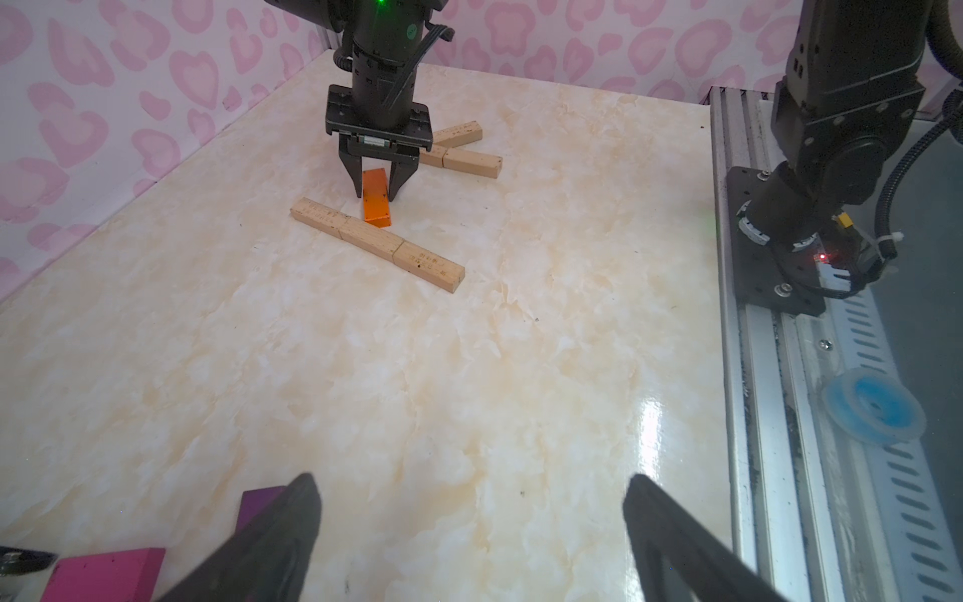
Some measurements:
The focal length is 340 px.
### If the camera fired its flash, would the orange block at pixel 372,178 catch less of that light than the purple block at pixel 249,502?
Yes.

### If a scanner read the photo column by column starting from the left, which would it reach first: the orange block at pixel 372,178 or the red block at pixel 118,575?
The red block.

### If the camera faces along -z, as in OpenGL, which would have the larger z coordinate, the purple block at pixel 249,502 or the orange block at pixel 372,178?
The purple block.

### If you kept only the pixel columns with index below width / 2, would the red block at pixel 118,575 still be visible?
Yes.

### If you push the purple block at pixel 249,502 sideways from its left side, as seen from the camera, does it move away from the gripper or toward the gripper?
Toward the gripper.

